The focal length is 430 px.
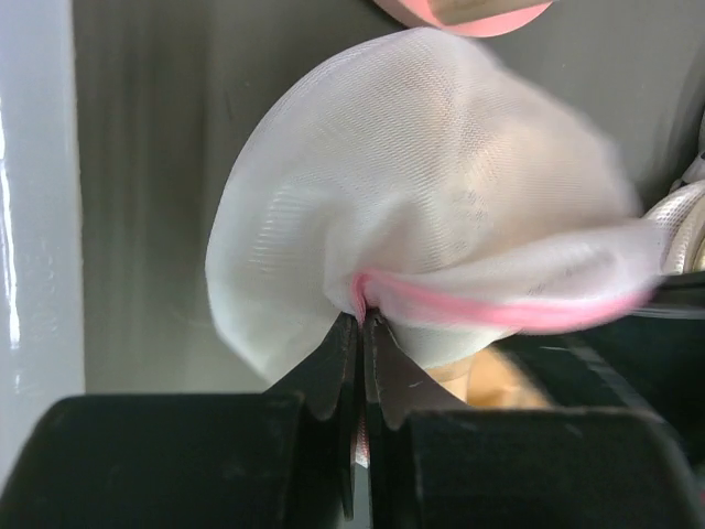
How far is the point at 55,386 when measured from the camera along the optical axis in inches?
3.53

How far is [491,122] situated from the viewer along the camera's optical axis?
0.140m

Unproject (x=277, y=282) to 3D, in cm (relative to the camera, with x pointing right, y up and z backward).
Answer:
(-2.7, -0.6, -14.5)

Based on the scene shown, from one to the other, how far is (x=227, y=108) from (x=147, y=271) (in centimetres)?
8.1

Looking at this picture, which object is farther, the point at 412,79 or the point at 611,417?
the point at 412,79

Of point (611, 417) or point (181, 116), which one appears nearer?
point (611, 417)

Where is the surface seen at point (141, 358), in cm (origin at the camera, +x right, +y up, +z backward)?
(-10.3, -4.4, -20.3)

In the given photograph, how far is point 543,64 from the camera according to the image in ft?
0.905

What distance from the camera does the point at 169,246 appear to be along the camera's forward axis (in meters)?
0.194

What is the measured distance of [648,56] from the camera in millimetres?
329

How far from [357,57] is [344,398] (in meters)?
0.109

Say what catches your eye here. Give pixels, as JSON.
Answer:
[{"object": "mesh", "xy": [419, 189]}, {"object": "bra", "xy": [501, 379]}]

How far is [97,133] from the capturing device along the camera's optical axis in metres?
0.168

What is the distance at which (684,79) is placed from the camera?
362 millimetres

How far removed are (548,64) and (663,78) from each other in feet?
0.476

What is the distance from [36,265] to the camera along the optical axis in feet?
0.268

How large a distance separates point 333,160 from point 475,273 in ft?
0.185

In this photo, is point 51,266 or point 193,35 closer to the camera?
point 51,266
